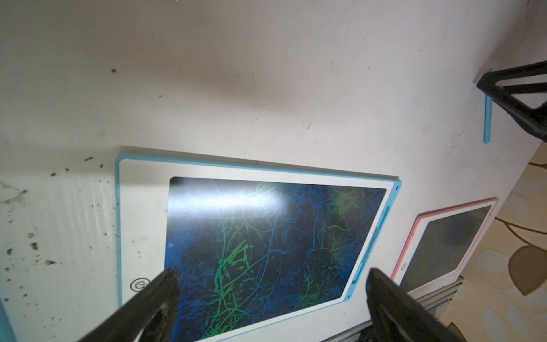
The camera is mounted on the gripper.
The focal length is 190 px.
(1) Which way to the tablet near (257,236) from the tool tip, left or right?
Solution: Left
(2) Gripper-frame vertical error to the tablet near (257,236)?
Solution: Down 0.046 m
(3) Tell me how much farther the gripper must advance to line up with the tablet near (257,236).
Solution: ~0.072 m
